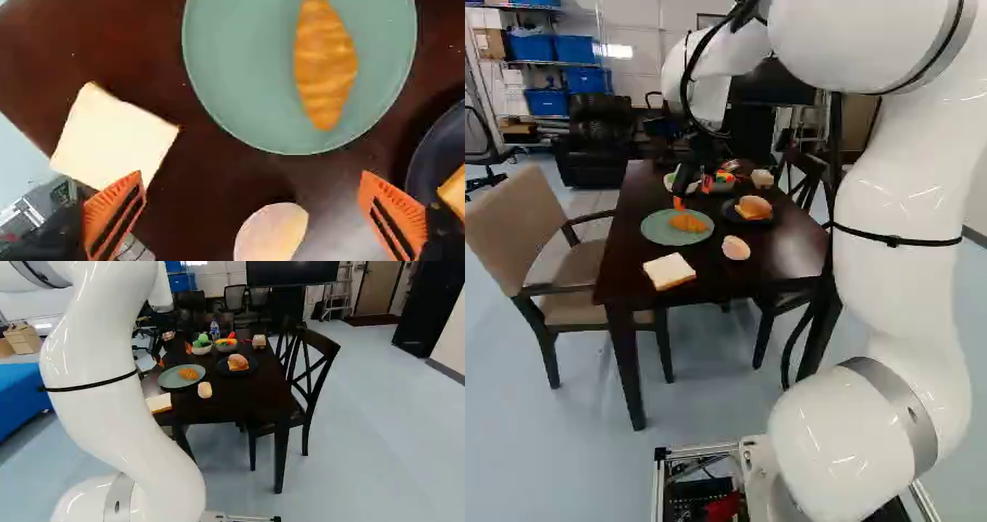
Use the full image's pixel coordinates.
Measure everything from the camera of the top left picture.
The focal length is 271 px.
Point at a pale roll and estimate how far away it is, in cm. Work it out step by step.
Position in the image: (270, 244)
Endpoints: (241, 225), (290, 258)
Size in pixels = sqrt((290 - 241)**2 + (258 - 225)**2) = 59 px
True size ~ 6.8 cm
Depth = focal length * true size / size in pixels = 271 * 6.8 / 59 = 31.2 cm
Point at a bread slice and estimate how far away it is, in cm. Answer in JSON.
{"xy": [111, 139], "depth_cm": 30.2}
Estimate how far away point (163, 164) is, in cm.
33.0
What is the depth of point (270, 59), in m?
0.31
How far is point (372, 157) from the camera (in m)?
0.34
